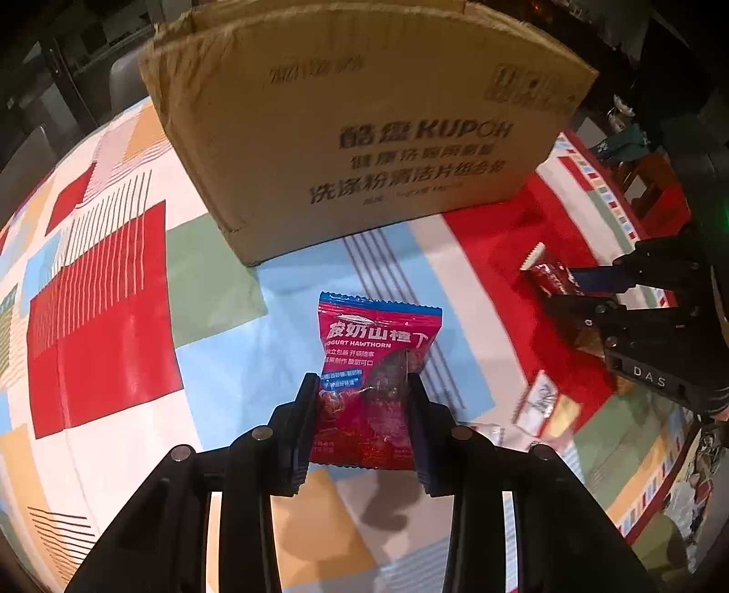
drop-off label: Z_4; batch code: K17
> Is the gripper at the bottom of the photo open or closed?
Partly open, around a packet
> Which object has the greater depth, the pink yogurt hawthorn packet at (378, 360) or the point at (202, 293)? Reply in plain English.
Comparing the pink yogurt hawthorn packet at (378, 360) with the point at (202, 293), the object at greater depth is the point at (202, 293).
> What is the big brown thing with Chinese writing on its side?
It is a cardboard box.
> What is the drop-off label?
The drop-off label is Z_4.
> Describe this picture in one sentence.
Black gripper fingers are around a small snack packet on a colourful patchwork tablecloth, with a cardboard box behind it and another black gripper on the right.
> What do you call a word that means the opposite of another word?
An antonym
